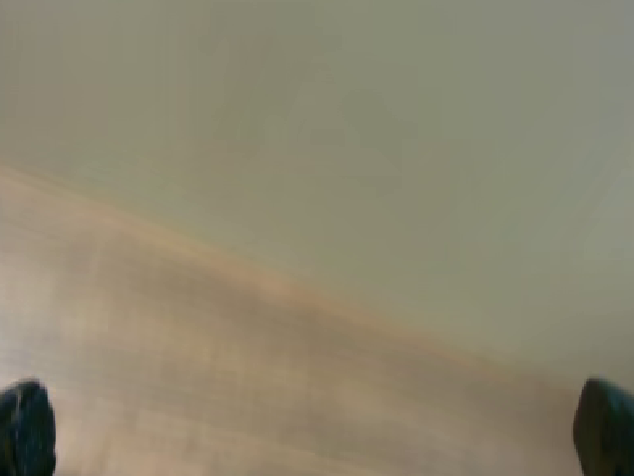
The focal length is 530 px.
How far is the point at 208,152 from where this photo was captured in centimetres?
60.1

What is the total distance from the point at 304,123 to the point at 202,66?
121 millimetres

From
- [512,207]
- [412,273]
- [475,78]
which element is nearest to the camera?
[475,78]

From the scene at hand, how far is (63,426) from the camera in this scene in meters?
0.465

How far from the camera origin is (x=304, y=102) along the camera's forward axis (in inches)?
21.67

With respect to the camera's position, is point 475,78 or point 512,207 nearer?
point 475,78

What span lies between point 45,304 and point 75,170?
177 millimetres

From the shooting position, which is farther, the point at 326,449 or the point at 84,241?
the point at 84,241

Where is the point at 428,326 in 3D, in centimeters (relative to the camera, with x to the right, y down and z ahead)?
(15.9, 12.7, 75.6)

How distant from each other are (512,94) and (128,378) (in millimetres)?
478

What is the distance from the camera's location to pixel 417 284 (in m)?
0.707

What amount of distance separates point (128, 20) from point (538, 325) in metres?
0.643

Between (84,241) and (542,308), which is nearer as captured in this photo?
(84,241)

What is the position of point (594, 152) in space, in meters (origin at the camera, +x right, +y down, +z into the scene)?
(0.297, -0.092, 0.557)

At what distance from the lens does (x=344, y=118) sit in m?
0.559

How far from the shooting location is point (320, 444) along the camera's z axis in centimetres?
55.8

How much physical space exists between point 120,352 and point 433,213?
383 millimetres

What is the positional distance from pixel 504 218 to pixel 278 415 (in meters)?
0.345

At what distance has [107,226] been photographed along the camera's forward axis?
65.8cm

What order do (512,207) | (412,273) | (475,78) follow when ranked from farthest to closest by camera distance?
(412,273) > (512,207) > (475,78)

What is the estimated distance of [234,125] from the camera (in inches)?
22.71

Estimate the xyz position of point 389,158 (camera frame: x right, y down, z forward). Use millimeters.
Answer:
(81, -89, 587)

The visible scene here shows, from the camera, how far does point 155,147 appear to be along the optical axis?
0.605m
